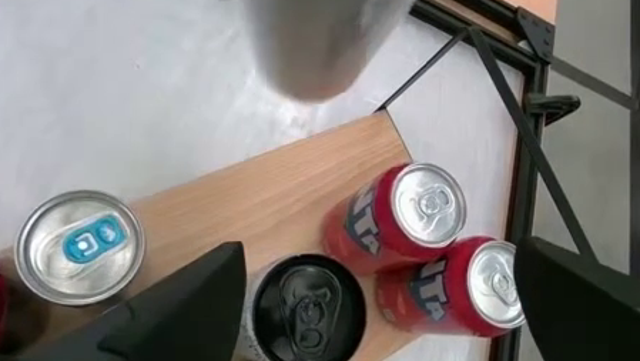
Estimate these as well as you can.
Checking the spot at pixel <356, 204> against the wooden board at pixel <306, 177>, the farther from the camera turns out to be the wooden board at pixel <306, 177>.
Judging by eye, the silver-topped can at pixel <79, 243> is 0.21 m from the camera.
Measured from the camera, the spot at pixel <566, 290> is 0.09 m away.
Between the spot at pixel <264, 217> and the spot at pixel <40, 231>, the one more in the foreground is the spot at pixel <40, 231>.
Depth-wise, of the spot at pixel <342, 141> and the spot at pixel <507, 12>, the nearer is the spot at pixel <342, 141>.
